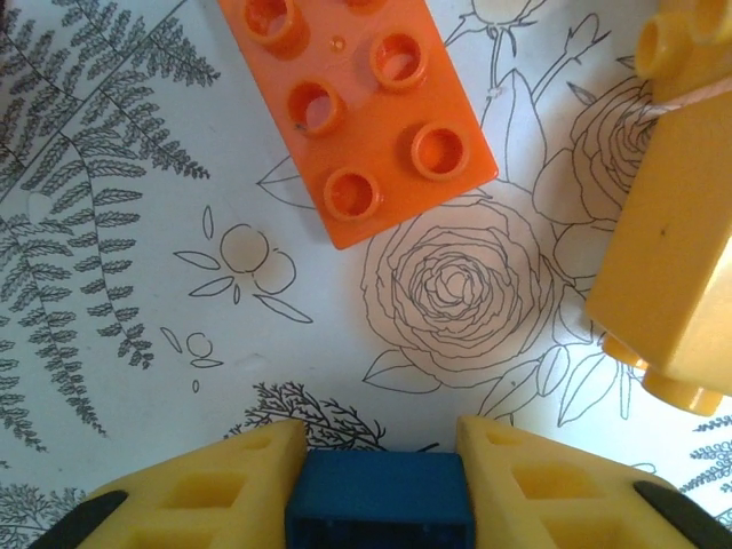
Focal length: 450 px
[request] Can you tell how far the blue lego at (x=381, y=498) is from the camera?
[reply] ~7.6 centimetres.
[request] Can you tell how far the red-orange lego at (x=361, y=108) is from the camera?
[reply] ~7.5 centimetres.
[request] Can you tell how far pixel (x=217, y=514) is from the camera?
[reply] ~5.9 centimetres.
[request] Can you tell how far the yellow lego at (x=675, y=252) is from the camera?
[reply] ~6.1 centimetres.
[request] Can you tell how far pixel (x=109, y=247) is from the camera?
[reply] ~9.7 centimetres.
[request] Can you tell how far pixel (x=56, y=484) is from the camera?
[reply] ~11.1 centimetres.
